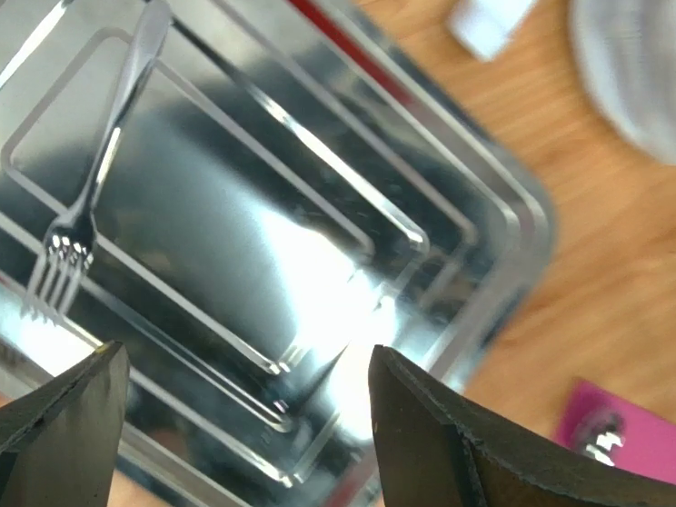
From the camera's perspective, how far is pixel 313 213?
1.038 ft

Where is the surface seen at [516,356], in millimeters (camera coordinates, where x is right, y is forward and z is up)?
(103, 362, -61)

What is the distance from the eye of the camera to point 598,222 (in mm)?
378

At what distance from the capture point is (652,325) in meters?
0.395

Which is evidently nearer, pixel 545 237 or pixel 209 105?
pixel 209 105

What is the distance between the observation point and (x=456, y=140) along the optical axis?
340 mm

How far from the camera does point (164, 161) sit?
28.9cm

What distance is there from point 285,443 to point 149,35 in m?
0.221

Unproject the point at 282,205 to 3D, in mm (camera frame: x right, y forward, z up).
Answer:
(-30, 310, 25)

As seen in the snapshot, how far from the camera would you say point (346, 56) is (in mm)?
320

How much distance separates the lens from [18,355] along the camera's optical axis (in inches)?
10.41

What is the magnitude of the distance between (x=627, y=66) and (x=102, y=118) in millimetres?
270

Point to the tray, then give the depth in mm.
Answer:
[481, 199], 349 mm

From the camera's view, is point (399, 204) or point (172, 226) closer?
point (172, 226)

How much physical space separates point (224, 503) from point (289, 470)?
0.039m

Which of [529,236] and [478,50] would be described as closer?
[478,50]

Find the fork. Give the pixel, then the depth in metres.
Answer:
(95, 185), 0.277 metres

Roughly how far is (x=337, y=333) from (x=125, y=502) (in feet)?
0.466

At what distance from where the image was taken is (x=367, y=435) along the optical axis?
1.081ft
